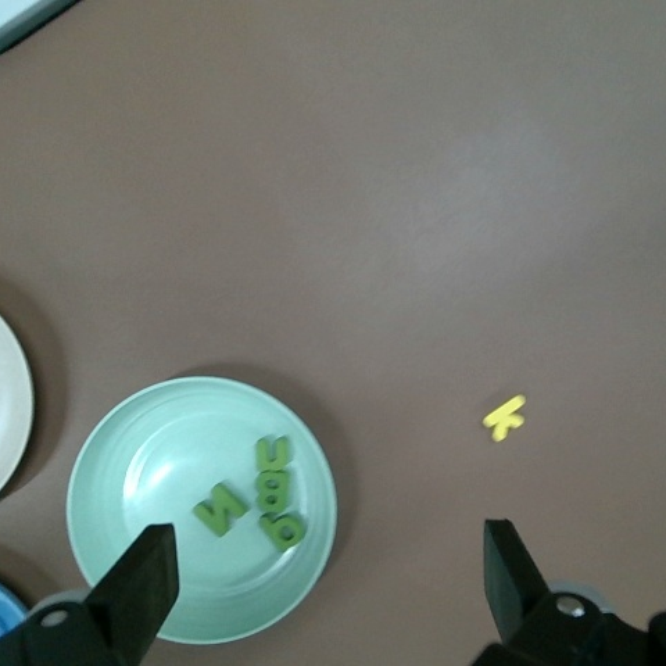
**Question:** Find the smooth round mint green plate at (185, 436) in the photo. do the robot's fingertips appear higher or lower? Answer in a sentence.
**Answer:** The robot's fingertips are lower in the photo.

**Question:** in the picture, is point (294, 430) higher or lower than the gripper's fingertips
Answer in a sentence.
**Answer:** In the picture, point (294, 430) appears higher than the gripper's fingertips.

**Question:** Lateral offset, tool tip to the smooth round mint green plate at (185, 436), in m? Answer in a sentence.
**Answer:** The horizontal offset in the image from the tool tip to the smooth round mint green plate at (185, 436) is 0.13 m left.

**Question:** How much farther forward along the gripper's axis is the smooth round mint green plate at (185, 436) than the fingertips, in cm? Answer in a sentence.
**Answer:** Looking down the gripper's axis, the fingertips are behind the smooth round mint green plate at (185, 436) by 25 cm.

